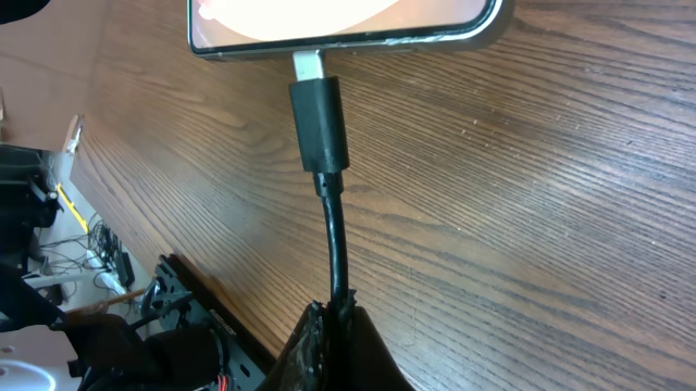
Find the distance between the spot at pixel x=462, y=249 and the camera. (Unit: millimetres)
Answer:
261
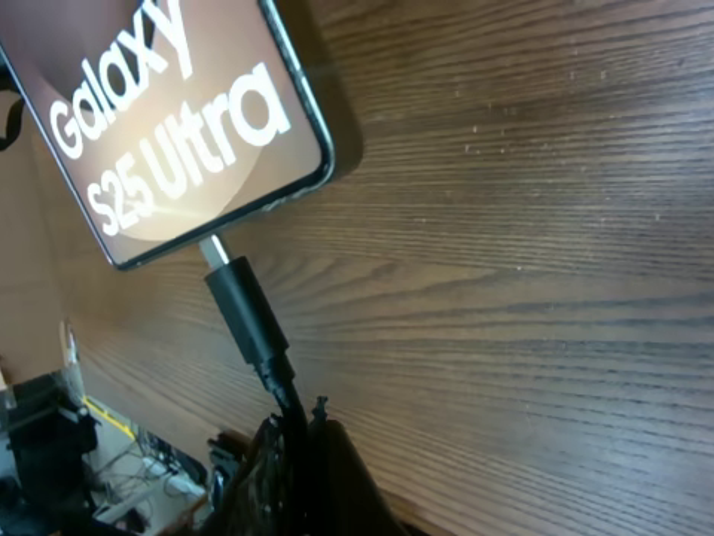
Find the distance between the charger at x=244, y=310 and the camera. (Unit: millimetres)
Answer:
87
